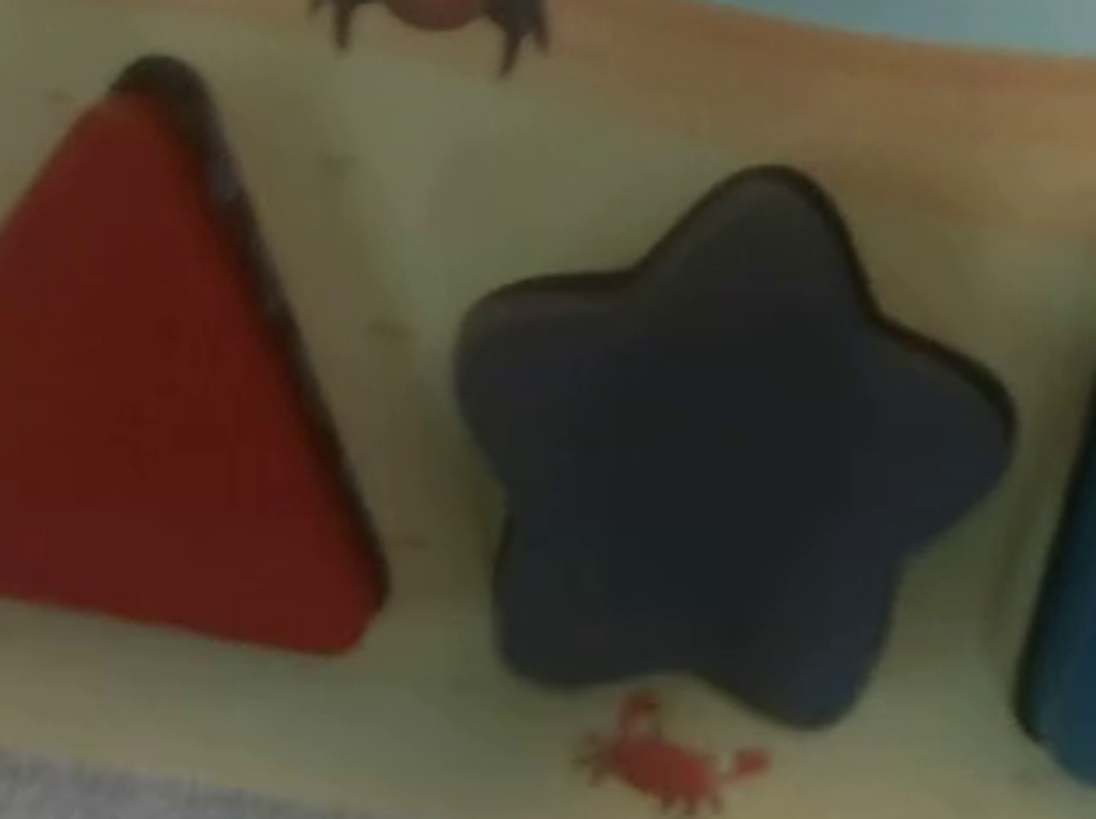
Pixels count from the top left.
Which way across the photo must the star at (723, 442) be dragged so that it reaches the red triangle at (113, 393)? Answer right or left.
left
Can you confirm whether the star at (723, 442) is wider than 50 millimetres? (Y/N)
N
